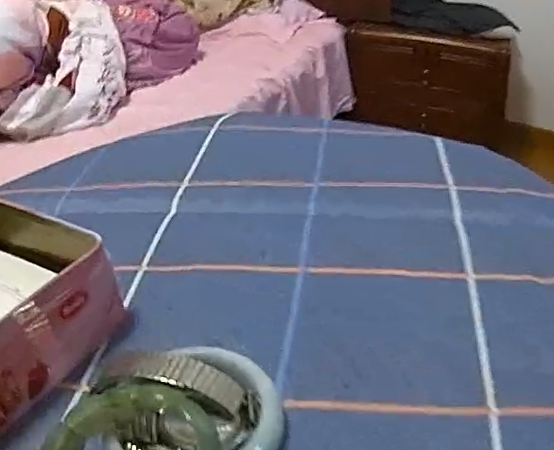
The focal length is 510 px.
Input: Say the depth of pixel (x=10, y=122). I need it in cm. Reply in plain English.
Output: Depth: 94.5 centimeters.
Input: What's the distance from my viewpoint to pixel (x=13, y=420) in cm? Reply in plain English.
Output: Close to 19.3 centimeters.
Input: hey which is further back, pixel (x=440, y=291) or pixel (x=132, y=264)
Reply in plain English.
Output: Probably pixel (x=132, y=264).
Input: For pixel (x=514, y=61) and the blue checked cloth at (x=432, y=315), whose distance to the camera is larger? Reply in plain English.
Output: Pixel (x=514, y=61) is farther.
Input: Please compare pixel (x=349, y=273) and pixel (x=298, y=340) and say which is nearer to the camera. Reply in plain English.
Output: Pixel (x=298, y=340) sits closer.
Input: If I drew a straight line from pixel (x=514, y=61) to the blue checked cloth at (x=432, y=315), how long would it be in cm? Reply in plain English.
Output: About 192.3 centimeters apart.
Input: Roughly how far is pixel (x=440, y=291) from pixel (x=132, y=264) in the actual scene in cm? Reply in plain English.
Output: Straight line: 17.4 centimeters.
